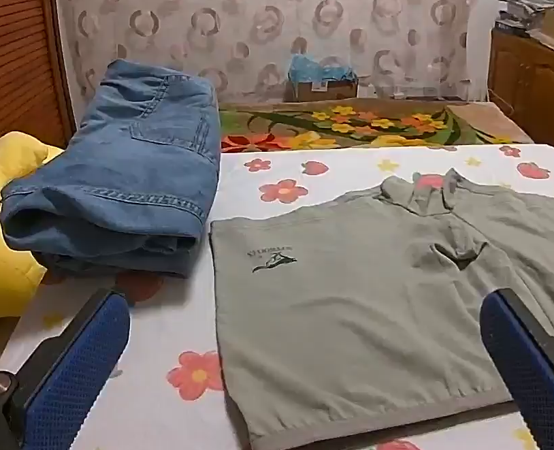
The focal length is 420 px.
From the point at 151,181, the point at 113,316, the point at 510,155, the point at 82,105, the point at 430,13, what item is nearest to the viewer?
the point at 113,316

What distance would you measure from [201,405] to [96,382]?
7.26 inches

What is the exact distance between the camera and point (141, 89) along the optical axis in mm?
458

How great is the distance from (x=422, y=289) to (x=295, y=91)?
1.806 m

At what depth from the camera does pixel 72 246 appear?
0.988 feet

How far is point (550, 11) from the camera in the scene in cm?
150.2

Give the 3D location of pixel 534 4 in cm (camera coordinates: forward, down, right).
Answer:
(161.3, -108.3, 129.7)

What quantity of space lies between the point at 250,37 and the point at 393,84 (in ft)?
2.601

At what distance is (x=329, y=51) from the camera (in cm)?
202.2

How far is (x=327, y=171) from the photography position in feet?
1.679

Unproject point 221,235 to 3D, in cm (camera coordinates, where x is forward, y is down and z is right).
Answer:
(40.3, 1.0, -5.3)

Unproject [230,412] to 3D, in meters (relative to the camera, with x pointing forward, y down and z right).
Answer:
(0.252, 0.121, -0.031)

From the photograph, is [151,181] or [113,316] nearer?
[113,316]

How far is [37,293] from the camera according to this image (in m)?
0.341

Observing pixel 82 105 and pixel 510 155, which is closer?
pixel 510 155

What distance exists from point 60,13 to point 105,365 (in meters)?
2.334

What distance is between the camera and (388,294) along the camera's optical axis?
326 millimetres

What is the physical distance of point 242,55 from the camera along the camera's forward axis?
202.1cm

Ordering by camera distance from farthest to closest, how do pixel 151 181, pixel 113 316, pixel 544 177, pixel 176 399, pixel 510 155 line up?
pixel 510 155
pixel 544 177
pixel 151 181
pixel 176 399
pixel 113 316

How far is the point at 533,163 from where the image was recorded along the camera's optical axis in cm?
50.7

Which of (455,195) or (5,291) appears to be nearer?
(455,195)

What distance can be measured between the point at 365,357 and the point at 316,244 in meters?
0.141

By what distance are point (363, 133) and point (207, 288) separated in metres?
1.048
